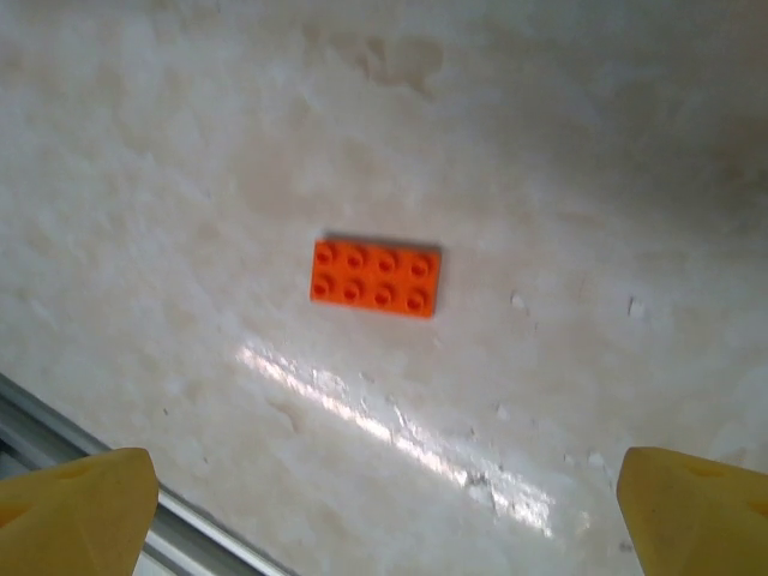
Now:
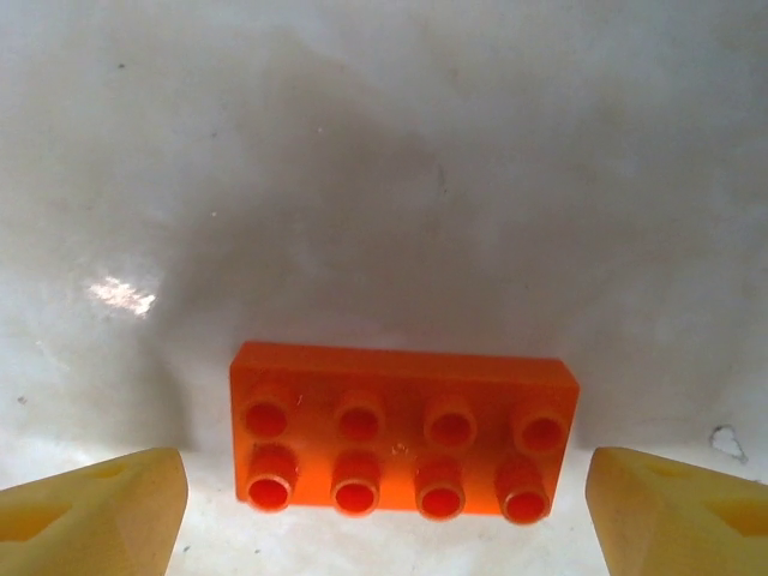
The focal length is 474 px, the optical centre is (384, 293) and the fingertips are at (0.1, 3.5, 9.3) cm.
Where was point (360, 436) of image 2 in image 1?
[354, 268]
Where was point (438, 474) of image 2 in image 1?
[381, 287]
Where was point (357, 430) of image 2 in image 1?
[353, 265]
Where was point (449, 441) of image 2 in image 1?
[385, 272]
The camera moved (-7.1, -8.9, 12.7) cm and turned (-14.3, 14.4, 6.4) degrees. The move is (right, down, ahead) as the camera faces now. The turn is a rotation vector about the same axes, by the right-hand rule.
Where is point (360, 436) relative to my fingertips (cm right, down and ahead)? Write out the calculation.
In image 1: (354, 268)
Lens distortion: small
Corrected for the turn = (354, 268) rotated by (14.3, -14.4, -6.4) degrees = (215, 151)
Parallax in y = 151 − 436 = -285 px
Pixels from centre = 151 − 293 = -142 px
Depth = (focal length × move down − pixels from centre × move ahead) / parallax = (474 × (-8.9) − (-142) × 12.7) / (-285) = (-4218.6 − (-1803.4)) / (-285) = -2415.2 / (-285) = 8.5 cm
Right of the camera = (x − centre x) × depth / focal length = (360 − 384) × 8.5 / 474 = -0.4 cm
Down from the camera = (y − centre y) × depth / focal length = (436 − 293) × 8.5 / 474 = 2.6 cm
From the fingertips = (right, down, depth) − fingertips = (-0.4, 2.6, 8.5) − (0.1, 3.5, 9.3) = (-0.5, -0.9, -0.8) cm
Is that point where the fingertips would close? maybe
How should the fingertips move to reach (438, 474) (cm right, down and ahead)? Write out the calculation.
In image 1: (381, 287)
Lens distortion: small
Corrected for the turn = (381, 287) rotated by (14.3, -14.4, -6.4) degrees = (249, 170)
Parallax in y = 170 − 474 = -304 px
Pixels from centre = 170 − 293 = -123 px
Depth = (focal length × move down − pixels from centre × move ahead) / parallax = (474 × (-8.9) − (-123) × 12.7) / (-304) = (-4218.6 − (-1562.1)) / (-304) = -2656.5 / (-304) = 8.7 cm
Right of the camera = (x − centre x) × depth / focal length = (438 − 384) × 8.7 / 474 = 1.0 cm
Down from the camera = (y − centre y) × depth / focal length = (474 − 293) × 8.7 / 474 = 3.3 cm
From the fingertips = (right, down, depth) − fingertips = (1.0, 3.3, 8.7) − (0.1, 3.5, 9.3) = (0.9, -0.2, -0.6) cm
Is that point where the fingertips would close? yes
